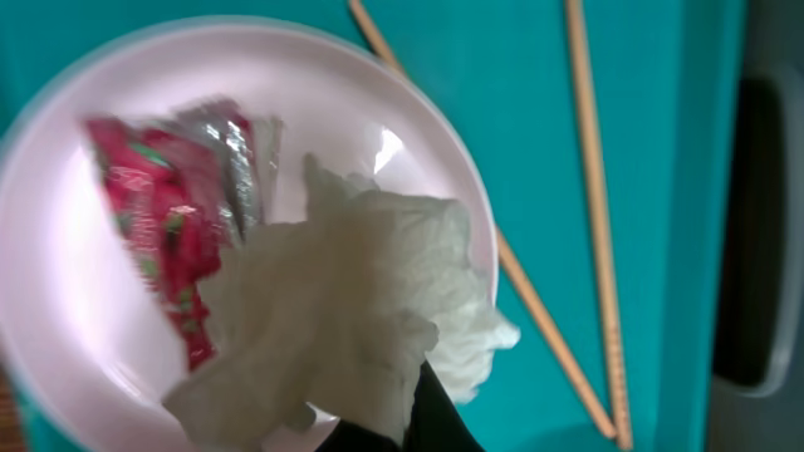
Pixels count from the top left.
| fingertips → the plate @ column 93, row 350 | 0.142m |
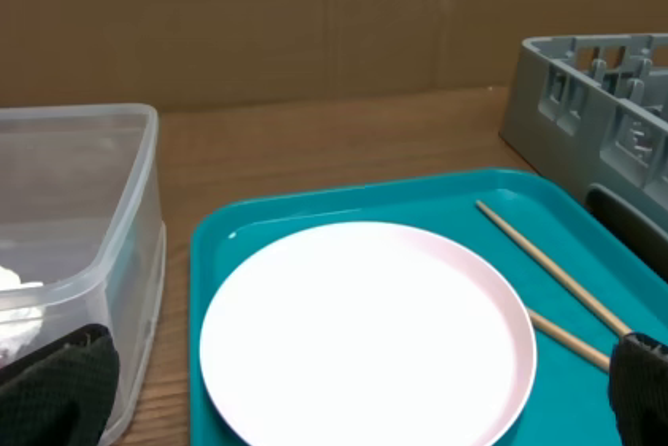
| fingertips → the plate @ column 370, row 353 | 0.214m |
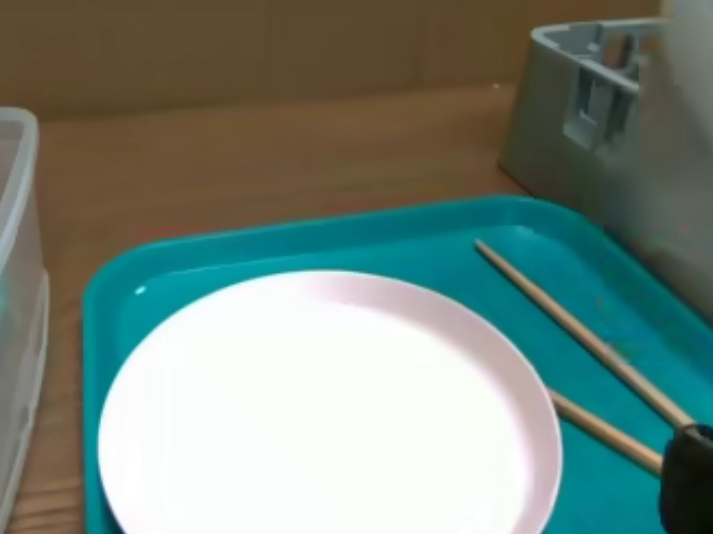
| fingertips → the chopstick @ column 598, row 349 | 0.298m |
